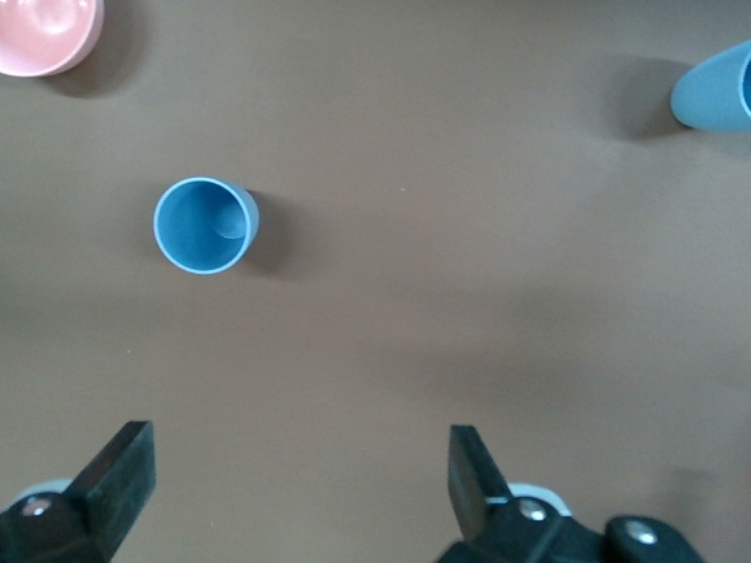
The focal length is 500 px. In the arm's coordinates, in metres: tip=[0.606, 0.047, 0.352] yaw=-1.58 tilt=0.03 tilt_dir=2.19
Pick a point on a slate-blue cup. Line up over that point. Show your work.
Slate-blue cup: at (206, 225)
Going straight down, the gripper lands at: (334, 264)
Error right in the picture ≈ -0.126 m
Error up in the picture ≈ 0.044 m
Picture right, in the arm's axes = (cos(yaw), sin(yaw)) = (cos(-1.58), sin(-1.58)) = (-0.009, -1.000)
Picture up, in the arm's axes = (-sin(yaw), cos(yaw)) = (1.000, -0.009)
Move = error right * picture right + error up * picture up = -0.126 * (-0.009, -1.000) + 0.044 * (1.000, -0.009) = (0.045, 0.126) m
New position = tip + move = (0.606, 0.047) + (0.045, 0.126) = (0.651, 0.173) m
Length of the move = sqrt(0.045^2 + 0.126^2) = 0.134 m
Lined up before the move (within 0.02 m)? 0.134 >= 0.02, so no
